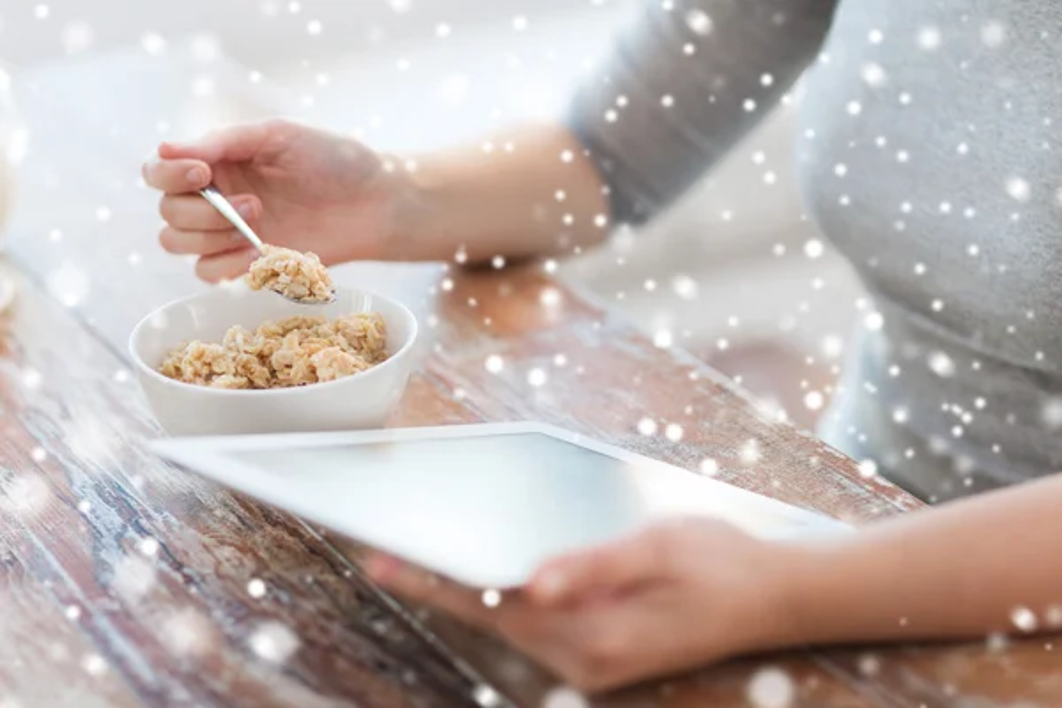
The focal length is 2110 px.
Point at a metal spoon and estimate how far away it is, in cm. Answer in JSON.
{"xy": [248, 234], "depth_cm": 101.5}
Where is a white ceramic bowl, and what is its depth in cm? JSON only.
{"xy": [275, 402], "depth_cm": 87.6}
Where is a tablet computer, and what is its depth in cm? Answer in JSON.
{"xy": [477, 492], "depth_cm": 84.2}
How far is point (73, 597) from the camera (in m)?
0.85
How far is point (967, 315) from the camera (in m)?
1.08
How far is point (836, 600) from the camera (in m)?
0.80
